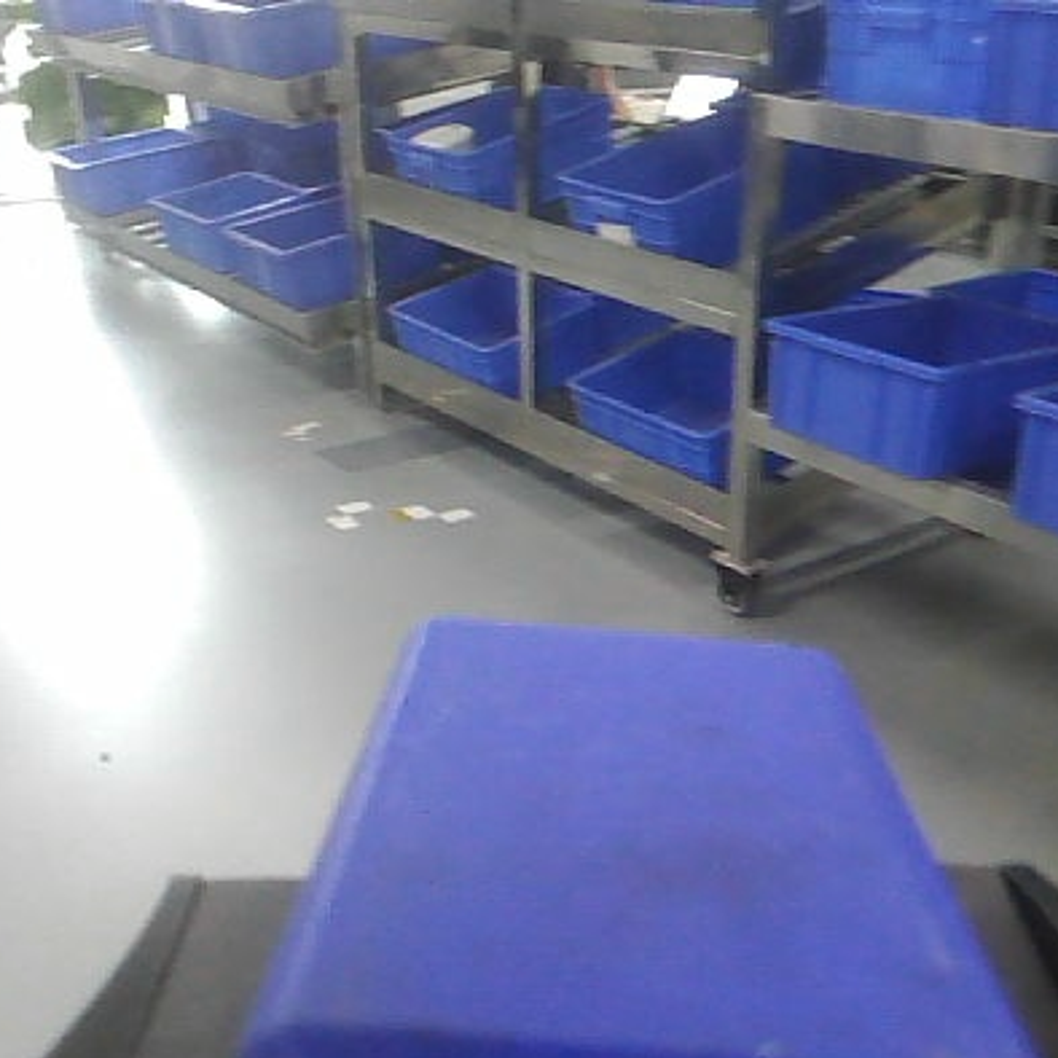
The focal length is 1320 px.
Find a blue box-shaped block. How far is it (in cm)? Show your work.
Location: (629, 968)
Opposite edges: (277, 955), (984, 955)
Size in the image = 984 - 277 = 707 px
Physical size ≈ 4.3 cm
Depth = focal length × physical size / size in the image = 1320 × 4.3 / 707 = 8.0 cm
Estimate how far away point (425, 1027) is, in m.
0.075
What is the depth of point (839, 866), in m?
0.090
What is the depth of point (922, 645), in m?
2.240
